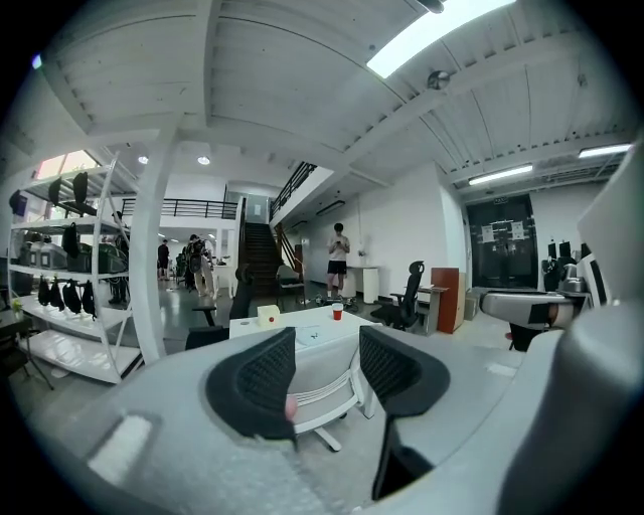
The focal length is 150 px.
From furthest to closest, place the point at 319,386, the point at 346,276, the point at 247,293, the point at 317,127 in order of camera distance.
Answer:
the point at 346,276
the point at 317,127
the point at 247,293
the point at 319,386

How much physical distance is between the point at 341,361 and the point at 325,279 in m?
4.431

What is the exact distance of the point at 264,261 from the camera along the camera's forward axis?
4.527 meters

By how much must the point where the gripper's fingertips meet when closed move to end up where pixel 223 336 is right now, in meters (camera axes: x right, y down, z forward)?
(-0.725, 0.547, 0.781)

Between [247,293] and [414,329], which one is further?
[414,329]

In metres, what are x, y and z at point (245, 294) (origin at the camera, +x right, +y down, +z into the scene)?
(-0.657, 0.345, 1.159)

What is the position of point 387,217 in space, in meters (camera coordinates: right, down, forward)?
(1.337, -0.738, 2.976)

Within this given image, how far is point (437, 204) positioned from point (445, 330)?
2.028 m

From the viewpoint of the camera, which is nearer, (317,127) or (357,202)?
(317,127)

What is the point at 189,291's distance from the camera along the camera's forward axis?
338.8 cm

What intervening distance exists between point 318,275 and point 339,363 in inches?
190.82

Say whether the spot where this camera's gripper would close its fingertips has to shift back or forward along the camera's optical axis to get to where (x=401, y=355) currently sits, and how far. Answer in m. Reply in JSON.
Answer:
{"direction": "back", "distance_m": 0.057}

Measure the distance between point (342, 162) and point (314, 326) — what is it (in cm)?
233.7

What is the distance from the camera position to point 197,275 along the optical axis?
3.085 m

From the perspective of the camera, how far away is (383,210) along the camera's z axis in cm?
306.6

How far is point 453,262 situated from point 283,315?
276.3 centimetres

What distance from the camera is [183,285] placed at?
12.592 ft

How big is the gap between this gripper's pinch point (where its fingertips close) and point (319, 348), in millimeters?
419

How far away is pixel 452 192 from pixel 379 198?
62.84 inches

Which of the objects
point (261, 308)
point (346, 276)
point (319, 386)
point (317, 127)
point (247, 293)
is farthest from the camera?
point (346, 276)

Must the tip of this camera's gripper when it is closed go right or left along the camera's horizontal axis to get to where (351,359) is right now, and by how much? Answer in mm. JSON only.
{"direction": "right", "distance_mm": 127}

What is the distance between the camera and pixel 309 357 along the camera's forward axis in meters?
0.438

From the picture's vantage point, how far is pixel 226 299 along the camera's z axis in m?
3.008

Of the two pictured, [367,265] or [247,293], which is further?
[367,265]

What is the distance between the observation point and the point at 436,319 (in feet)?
6.344

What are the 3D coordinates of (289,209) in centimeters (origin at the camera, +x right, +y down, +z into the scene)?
(-102.1, -129.0, 433.6)

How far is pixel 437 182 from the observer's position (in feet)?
6.705
